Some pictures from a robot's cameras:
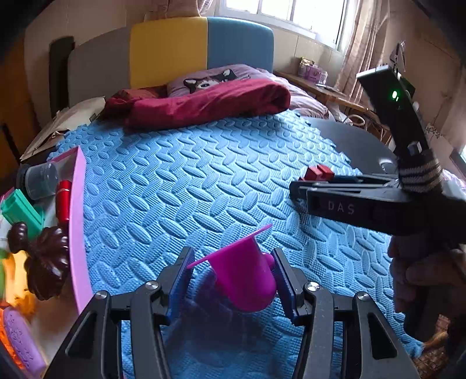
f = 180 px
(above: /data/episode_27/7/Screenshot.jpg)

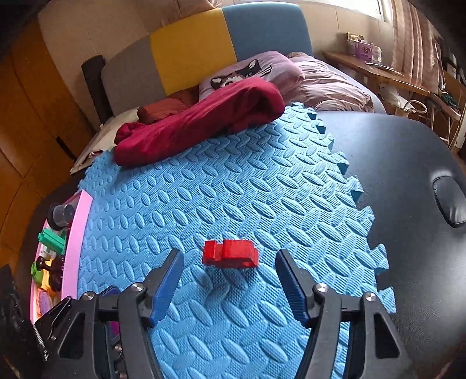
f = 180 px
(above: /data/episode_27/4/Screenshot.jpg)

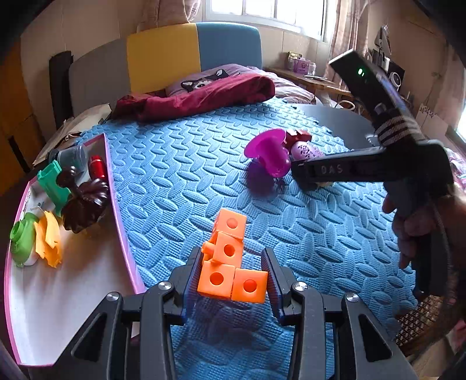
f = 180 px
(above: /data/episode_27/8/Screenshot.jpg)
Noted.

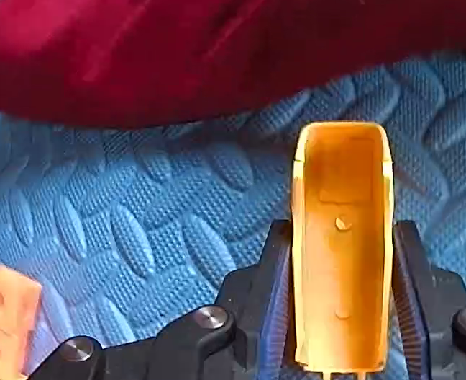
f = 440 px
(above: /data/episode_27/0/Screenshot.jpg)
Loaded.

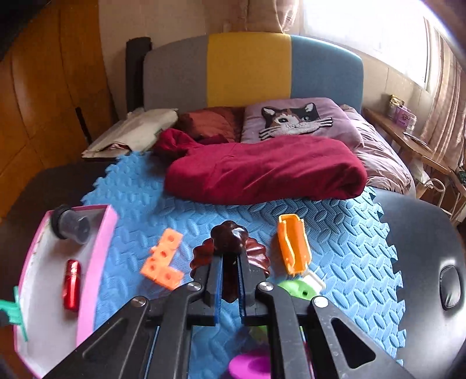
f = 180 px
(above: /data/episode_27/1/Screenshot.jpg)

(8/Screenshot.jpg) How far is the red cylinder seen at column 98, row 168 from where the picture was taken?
6.9 inches.
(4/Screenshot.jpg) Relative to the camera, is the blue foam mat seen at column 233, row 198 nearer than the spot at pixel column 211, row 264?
No.
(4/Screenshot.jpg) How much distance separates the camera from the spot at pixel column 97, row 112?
32.4 inches.
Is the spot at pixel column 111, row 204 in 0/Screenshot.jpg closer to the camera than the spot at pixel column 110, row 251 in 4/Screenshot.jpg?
Yes.
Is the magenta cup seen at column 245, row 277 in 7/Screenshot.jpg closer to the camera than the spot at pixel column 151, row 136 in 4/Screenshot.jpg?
Yes.
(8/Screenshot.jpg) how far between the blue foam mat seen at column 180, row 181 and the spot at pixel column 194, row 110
8.0 inches.
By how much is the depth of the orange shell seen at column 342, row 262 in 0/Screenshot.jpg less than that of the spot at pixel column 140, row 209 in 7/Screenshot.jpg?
1.9 inches.
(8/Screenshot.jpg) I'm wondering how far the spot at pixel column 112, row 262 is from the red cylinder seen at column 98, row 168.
4.9 inches.
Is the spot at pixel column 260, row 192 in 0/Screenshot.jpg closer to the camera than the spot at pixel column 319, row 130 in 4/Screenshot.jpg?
Yes.
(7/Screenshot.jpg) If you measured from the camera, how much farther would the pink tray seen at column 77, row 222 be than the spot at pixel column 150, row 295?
2.0 inches.
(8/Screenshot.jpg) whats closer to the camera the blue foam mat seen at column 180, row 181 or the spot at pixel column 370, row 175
The spot at pixel column 370, row 175.
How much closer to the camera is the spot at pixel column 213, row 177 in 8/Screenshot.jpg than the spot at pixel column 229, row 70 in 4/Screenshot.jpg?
14.7 inches.
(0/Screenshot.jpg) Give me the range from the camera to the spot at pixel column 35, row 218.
6.9 inches.
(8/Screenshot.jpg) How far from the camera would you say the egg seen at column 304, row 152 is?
7.9 inches.
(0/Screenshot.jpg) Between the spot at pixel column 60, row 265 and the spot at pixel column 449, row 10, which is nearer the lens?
The spot at pixel column 449, row 10.
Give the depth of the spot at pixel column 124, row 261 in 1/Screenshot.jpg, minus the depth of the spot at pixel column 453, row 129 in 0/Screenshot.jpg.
2.6 inches.
